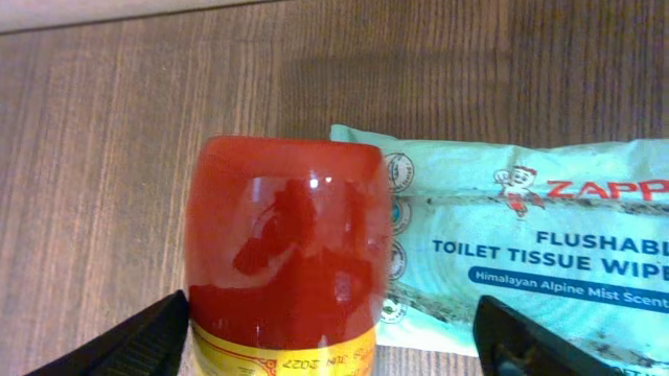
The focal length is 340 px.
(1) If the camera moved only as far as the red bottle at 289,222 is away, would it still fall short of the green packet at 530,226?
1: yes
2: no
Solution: 1
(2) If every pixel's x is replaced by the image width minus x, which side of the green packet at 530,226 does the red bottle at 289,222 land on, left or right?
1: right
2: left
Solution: 1
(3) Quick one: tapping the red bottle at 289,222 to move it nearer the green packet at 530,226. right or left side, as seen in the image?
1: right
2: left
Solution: 2
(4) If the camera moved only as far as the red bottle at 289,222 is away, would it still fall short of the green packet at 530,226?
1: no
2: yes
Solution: 2
